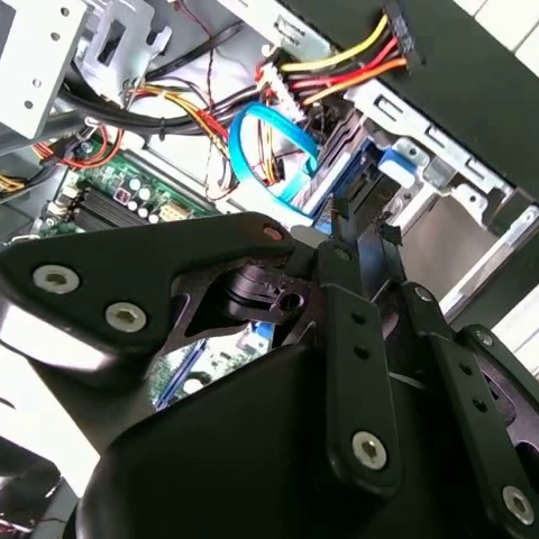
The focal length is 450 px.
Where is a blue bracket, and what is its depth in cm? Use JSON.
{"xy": [399, 172], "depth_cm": 19.5}
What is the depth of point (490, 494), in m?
0.066
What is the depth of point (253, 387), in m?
0.075
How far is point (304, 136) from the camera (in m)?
0.246
